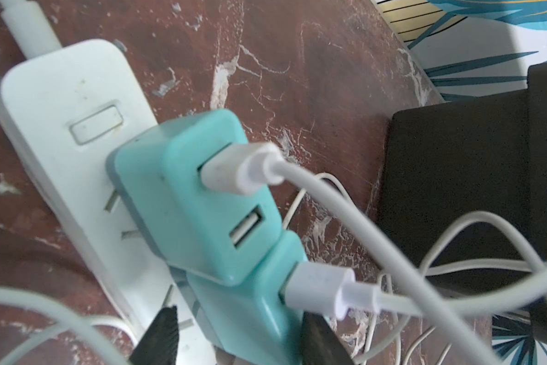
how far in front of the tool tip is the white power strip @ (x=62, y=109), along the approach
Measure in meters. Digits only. 0.029
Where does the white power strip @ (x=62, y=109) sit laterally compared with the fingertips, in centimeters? left: 5.4
